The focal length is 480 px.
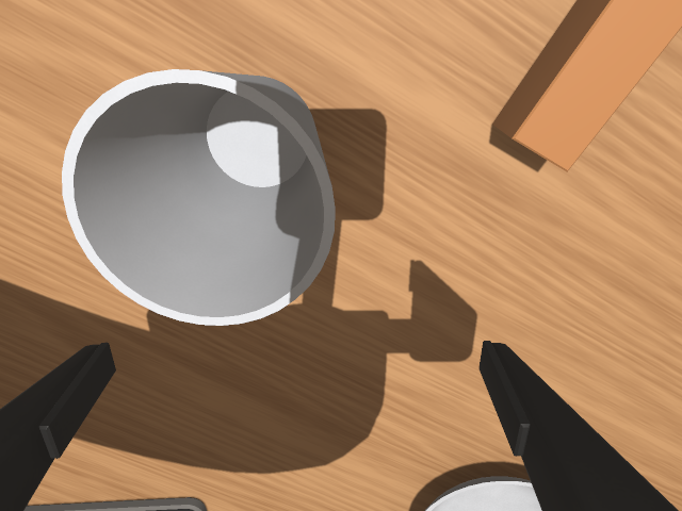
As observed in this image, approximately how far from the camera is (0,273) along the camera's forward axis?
0.246 metres

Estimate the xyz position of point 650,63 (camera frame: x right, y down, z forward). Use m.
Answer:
(0.110, -0.068, 0.169)

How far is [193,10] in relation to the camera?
0.191m

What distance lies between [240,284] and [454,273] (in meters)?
0.125

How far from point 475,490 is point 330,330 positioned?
15.3cm

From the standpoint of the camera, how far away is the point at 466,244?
23.5 centimetres

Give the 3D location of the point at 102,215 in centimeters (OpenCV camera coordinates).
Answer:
(-6.9, -1.2, 13.9)

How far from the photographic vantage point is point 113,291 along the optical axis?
250 millimetres

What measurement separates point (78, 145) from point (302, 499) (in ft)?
0.920

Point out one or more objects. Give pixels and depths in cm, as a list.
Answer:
- cup (200, 194): 19.2 cm
- block (586, 75): 17.1 cm

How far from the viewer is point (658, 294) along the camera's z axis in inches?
9.66

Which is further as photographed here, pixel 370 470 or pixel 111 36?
pixel 370 470

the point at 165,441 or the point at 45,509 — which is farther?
the point at 45,509

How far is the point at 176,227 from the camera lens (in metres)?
0.170

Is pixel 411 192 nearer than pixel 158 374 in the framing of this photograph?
Yes

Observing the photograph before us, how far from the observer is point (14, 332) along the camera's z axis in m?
0.263

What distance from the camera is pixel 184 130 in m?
0.185
